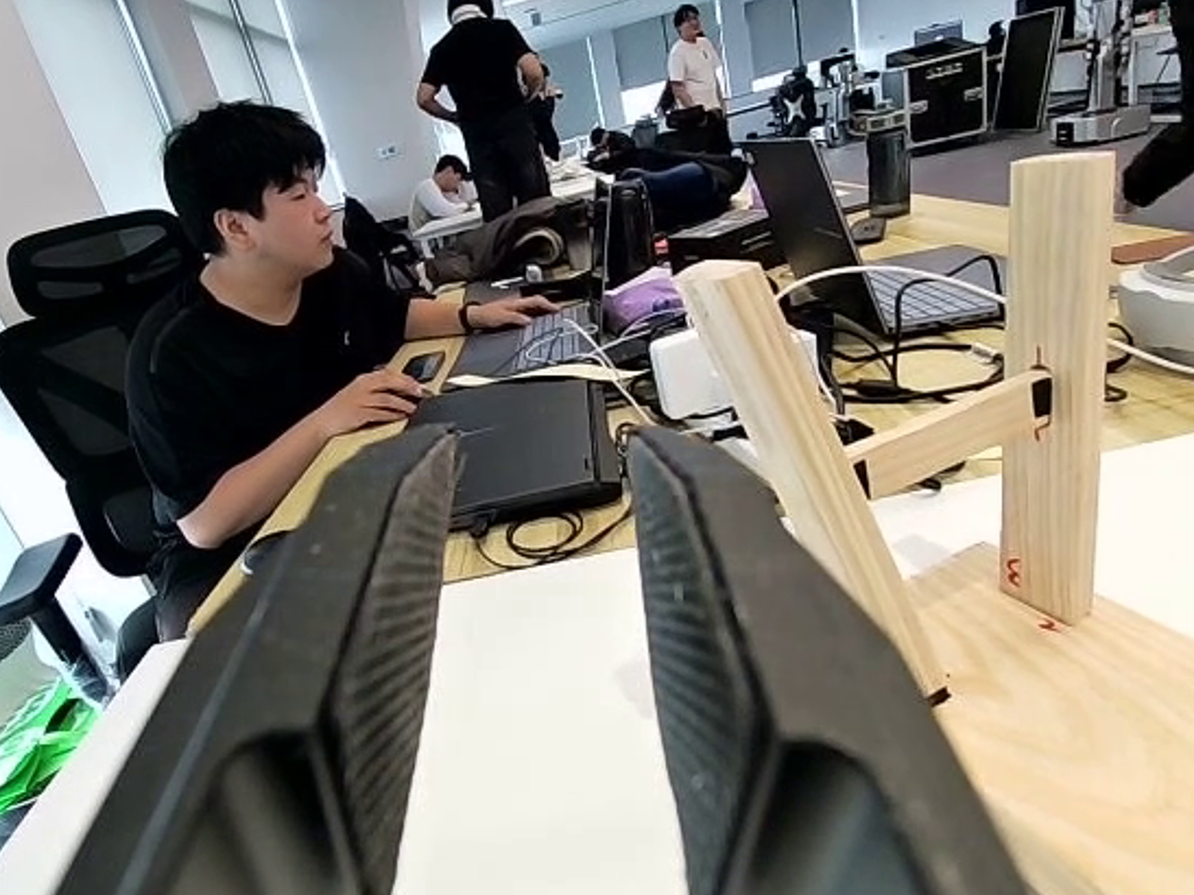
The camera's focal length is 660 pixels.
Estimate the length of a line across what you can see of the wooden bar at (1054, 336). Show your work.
Actual size ≈ 20.7 cm
Endpoints: (1041, 610), (1064, 155)
Size in the image = sqrt((1064 - 1041)^2 + (610 - 155)^2) = 456 px
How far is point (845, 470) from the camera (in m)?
0.268
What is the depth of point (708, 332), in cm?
27.2
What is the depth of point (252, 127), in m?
0.921
